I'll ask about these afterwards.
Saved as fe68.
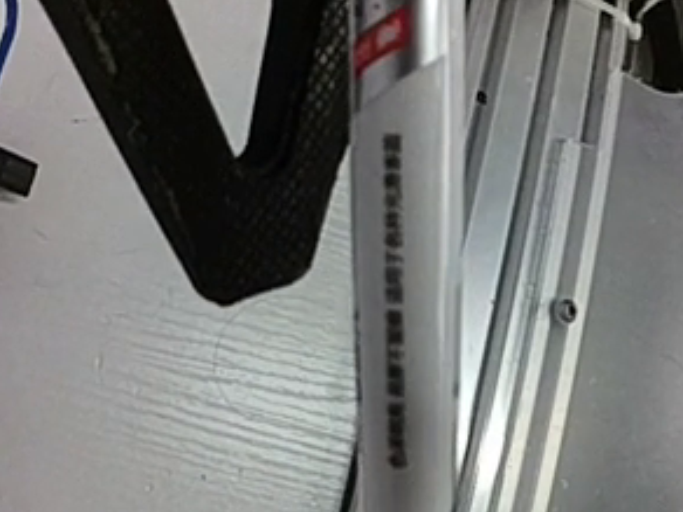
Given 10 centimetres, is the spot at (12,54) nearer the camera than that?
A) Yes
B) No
B

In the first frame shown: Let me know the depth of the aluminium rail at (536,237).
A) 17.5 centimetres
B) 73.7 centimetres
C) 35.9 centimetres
C

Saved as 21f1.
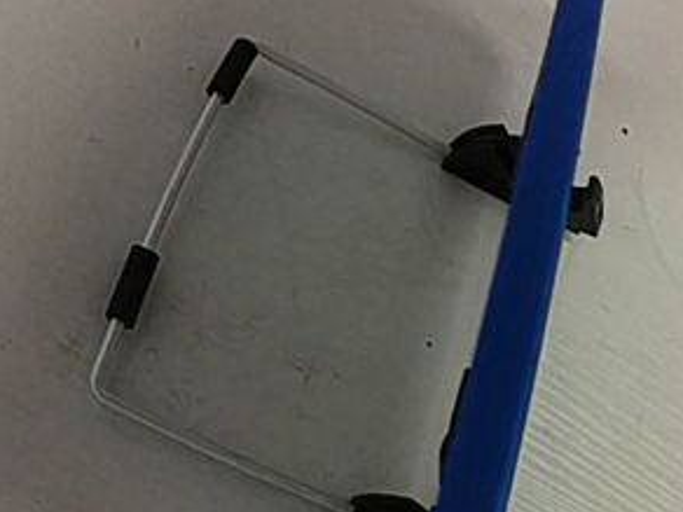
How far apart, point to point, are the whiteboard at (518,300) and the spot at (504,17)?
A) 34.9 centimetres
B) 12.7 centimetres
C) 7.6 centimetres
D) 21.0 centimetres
A

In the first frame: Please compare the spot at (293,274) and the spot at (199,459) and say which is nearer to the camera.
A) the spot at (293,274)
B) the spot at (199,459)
A

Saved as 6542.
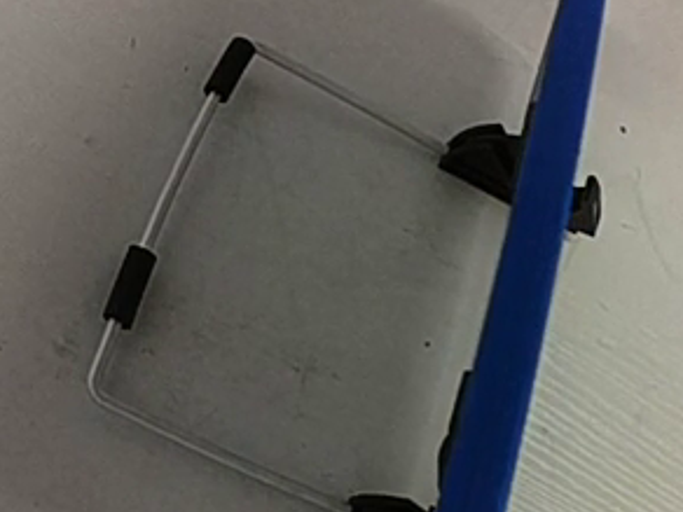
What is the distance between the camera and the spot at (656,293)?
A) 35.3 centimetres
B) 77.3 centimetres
A

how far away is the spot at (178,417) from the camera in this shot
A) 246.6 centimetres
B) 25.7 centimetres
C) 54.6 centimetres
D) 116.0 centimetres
B

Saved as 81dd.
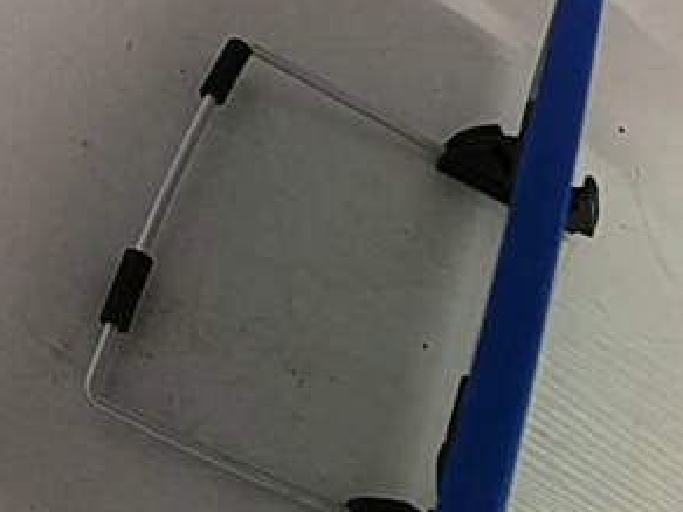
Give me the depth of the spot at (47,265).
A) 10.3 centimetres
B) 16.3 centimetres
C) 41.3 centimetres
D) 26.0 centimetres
D

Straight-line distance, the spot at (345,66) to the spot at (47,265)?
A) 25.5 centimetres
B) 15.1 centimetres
B

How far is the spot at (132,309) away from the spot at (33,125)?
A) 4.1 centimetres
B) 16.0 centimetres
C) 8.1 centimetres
C

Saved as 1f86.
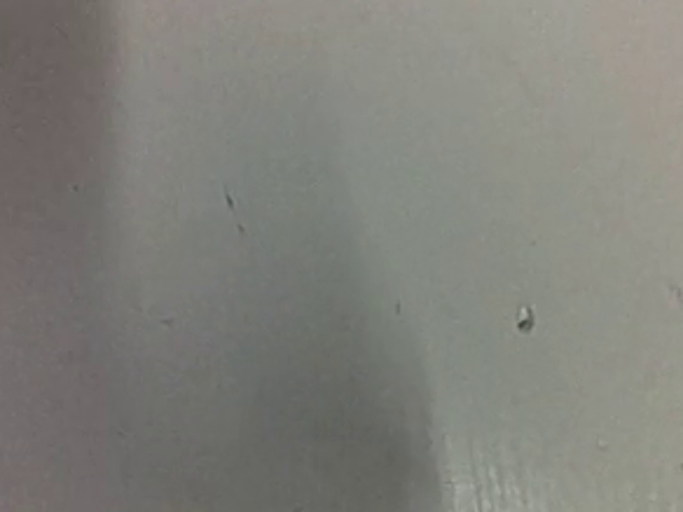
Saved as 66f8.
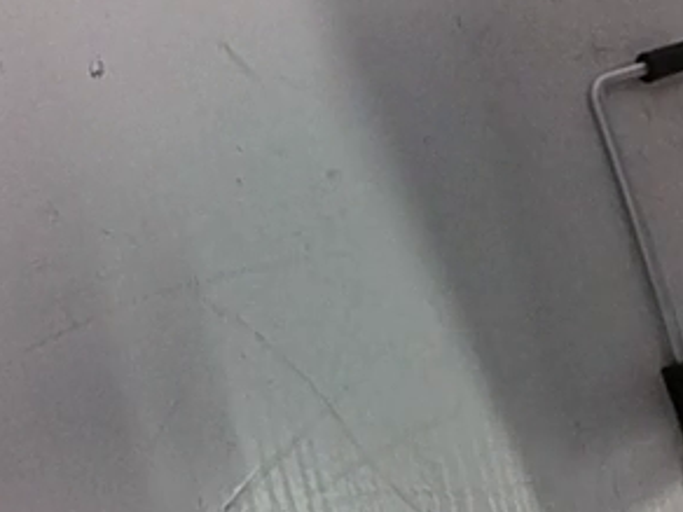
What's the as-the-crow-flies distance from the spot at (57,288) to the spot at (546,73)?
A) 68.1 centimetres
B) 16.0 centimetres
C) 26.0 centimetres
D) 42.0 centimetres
B

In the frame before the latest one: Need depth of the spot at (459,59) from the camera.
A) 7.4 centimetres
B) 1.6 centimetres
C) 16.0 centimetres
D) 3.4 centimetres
C

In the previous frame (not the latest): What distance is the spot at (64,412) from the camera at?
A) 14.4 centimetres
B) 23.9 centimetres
A

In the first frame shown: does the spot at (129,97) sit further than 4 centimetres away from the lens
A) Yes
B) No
A

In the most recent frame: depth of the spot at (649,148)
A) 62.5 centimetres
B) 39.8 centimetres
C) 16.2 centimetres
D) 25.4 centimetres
D

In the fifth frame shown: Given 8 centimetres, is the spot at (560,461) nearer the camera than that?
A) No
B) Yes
A

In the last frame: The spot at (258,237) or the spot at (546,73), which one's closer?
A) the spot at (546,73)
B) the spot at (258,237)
B

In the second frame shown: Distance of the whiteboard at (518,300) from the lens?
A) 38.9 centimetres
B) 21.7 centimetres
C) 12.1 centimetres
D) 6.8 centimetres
D

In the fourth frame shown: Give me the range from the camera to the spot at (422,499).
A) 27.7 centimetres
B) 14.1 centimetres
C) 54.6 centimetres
A

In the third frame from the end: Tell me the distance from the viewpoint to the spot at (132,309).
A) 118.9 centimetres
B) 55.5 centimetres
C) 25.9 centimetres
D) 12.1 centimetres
C

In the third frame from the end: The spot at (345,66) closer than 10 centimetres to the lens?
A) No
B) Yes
A

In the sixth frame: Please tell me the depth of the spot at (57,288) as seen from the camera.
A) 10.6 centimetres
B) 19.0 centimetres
B

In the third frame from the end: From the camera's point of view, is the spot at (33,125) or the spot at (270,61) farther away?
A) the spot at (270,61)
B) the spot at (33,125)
A

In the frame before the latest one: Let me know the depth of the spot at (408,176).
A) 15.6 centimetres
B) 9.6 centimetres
A

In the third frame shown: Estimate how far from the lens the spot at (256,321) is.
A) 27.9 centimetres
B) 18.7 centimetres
A

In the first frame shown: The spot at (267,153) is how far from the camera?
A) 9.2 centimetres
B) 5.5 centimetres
A

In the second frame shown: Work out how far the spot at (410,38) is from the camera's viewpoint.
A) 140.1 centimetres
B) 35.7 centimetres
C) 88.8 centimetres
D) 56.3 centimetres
B

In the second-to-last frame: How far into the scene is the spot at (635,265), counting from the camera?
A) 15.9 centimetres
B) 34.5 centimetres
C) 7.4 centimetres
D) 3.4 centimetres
A

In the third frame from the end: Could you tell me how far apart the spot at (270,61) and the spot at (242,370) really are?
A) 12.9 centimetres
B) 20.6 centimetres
A

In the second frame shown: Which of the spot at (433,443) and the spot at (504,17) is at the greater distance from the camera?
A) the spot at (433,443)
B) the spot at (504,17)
B

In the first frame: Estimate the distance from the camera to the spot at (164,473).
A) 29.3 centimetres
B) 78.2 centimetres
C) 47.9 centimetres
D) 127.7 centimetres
A

